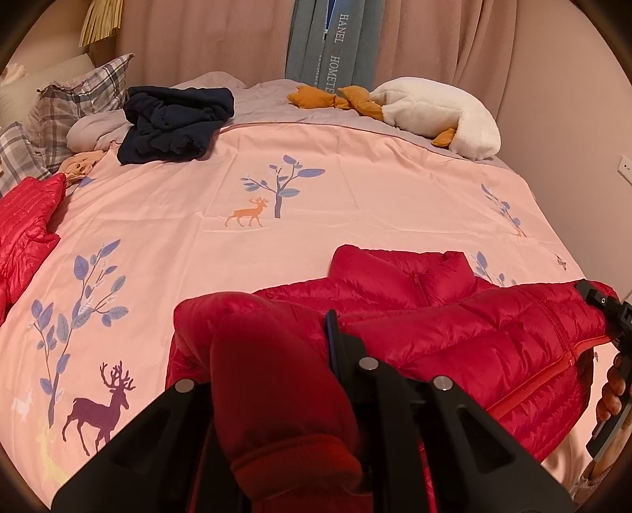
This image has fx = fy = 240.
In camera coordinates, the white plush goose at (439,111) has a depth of 0.537 m.
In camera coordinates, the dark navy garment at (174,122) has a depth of 0.371 m.
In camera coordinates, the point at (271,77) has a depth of 0.876 m.
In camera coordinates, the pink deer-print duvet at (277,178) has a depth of 0.416 m.
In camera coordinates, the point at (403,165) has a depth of 0.517 m.
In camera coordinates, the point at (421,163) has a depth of 0.524 m.
